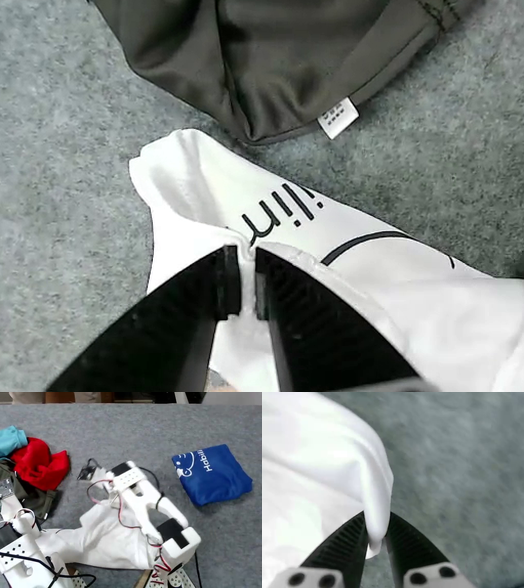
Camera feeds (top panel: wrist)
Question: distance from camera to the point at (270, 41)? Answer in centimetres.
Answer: The point at (270, 41) sits about 19.5 cm away.

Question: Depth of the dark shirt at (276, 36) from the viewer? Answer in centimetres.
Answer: Estimated at 19.4 cm.

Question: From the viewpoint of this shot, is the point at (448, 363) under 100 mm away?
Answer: no

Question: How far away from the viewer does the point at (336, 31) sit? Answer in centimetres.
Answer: I'd say 18.8 cm.

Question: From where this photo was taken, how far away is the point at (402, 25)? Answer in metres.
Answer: Estimated at 0.171 m.

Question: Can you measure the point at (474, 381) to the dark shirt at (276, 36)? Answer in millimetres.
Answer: Somewhere around 156 mm.

